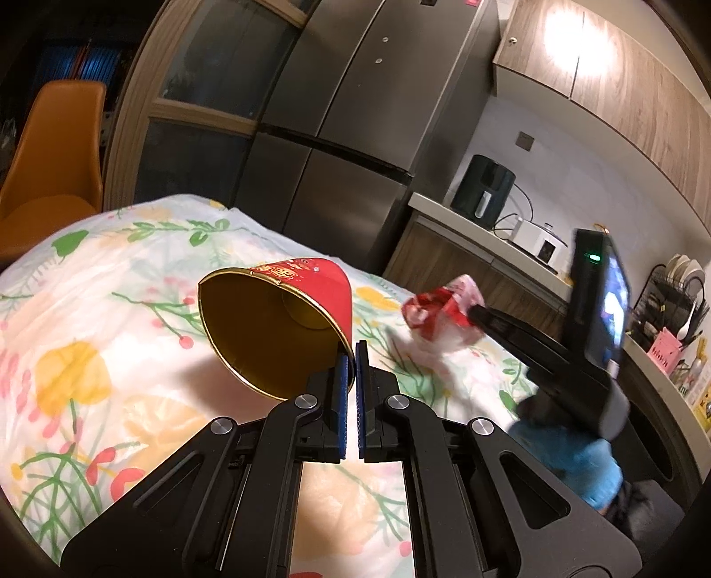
depth reading for the point at 128,359 - 125 millimeters
greater camera distance (the point at 380,87, the point at 481,97) - The point at 481,97
the point at 380,87–the point at 228,173 distance - 756 millimeters
range to the point at 283,364 - 151 millimeters
measured distance the point at 128,359 to the point at 481,97 - 1429 millimeters
the point at 211,110 vs the point at 418,81 farther - The point at 211,110
